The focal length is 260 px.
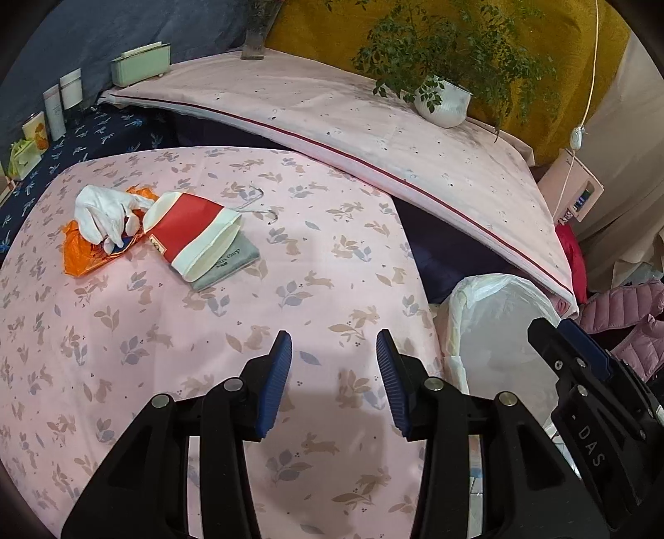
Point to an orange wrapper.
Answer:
[81,253]

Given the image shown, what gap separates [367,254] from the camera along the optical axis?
290mm

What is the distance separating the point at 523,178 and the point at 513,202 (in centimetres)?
24.6

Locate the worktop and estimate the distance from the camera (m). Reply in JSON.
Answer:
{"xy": [332, 290], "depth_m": 0.253}

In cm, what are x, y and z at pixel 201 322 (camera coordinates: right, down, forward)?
(-11.6, 4.7, 20.1)

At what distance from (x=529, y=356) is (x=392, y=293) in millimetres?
297

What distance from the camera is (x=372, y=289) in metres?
0.264

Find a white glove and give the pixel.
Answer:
(104, 212)

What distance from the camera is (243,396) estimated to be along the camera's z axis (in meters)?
0.073

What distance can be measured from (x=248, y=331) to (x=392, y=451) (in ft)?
0.537

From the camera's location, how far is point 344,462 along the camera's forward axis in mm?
161

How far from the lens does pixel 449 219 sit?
0.356m

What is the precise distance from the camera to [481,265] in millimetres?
486

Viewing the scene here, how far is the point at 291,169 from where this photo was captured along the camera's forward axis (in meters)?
0.355

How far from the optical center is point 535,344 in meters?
0.114

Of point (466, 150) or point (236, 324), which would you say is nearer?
point (236, 324)

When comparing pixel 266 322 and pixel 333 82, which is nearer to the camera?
pixel 266 322

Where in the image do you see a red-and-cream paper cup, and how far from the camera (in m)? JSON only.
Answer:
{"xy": [195, 236], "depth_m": 0.211}

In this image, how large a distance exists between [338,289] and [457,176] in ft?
1.108

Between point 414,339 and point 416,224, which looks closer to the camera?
point 414,339

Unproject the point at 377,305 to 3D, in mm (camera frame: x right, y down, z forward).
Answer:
(45, 36, 254)

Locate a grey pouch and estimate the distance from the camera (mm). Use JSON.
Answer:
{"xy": [228, 265], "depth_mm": 236}
